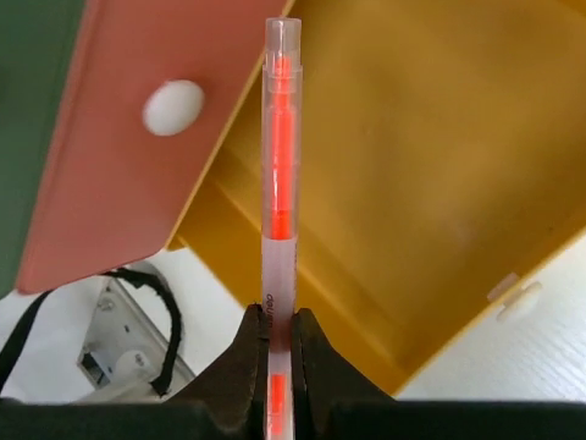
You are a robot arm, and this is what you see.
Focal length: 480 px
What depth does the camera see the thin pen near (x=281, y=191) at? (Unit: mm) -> Maybe 127mm.
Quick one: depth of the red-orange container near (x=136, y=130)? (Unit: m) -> Around 0.162m.
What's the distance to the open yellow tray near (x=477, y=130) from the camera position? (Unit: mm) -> It's 213mm away.
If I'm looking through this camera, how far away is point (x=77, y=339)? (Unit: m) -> The depth is 0.459m.
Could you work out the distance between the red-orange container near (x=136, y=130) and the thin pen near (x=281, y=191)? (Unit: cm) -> About 6.5cm apart.
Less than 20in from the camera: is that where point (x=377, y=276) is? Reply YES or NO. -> YES
